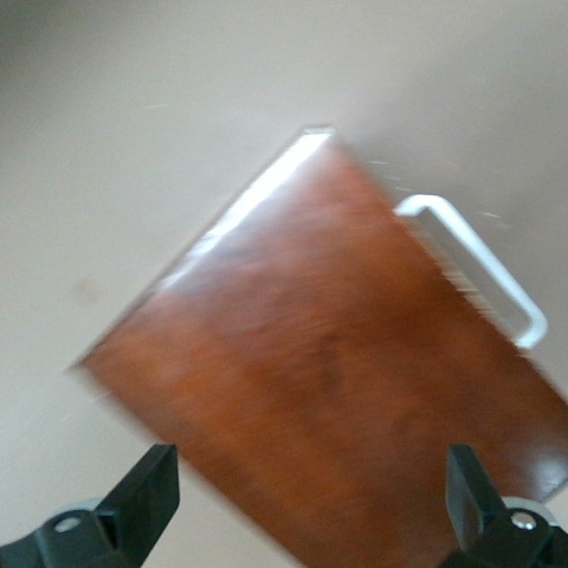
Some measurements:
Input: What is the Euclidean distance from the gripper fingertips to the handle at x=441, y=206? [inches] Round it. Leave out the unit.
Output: 11
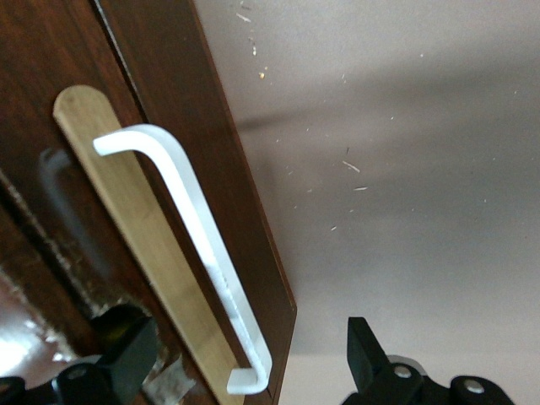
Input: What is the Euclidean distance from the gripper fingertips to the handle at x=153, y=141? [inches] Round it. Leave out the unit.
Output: 4
